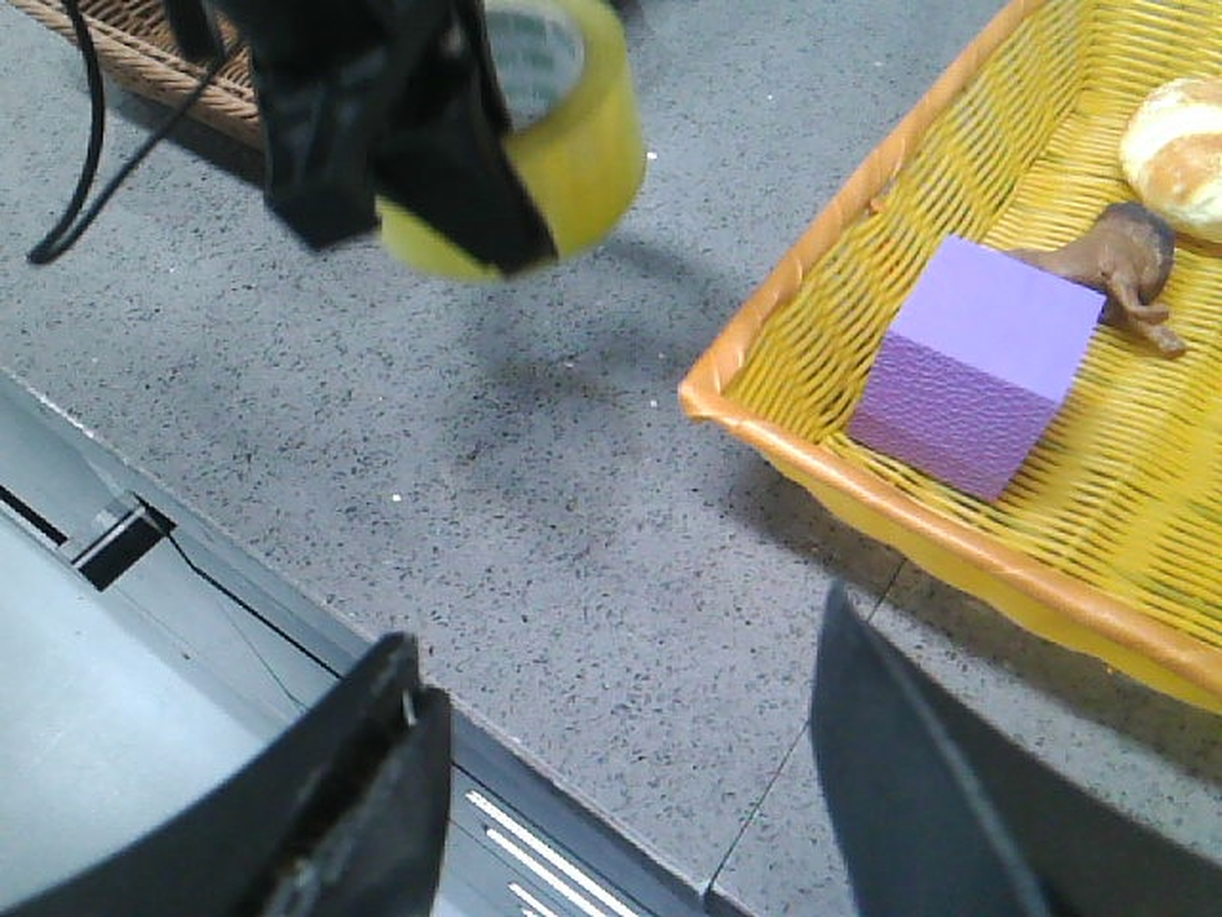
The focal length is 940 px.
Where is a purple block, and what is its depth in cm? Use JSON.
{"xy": [986, 342], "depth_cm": 31.6}
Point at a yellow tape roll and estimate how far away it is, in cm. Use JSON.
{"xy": [558, 48], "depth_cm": 31.5}
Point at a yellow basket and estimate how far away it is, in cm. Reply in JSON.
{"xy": [1096, 553], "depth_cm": 33.8}
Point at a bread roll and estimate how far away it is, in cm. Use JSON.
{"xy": [1173, 138], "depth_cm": 42.3}
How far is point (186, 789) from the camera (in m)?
1.119
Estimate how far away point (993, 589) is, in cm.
28.7
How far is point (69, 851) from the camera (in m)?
1.083
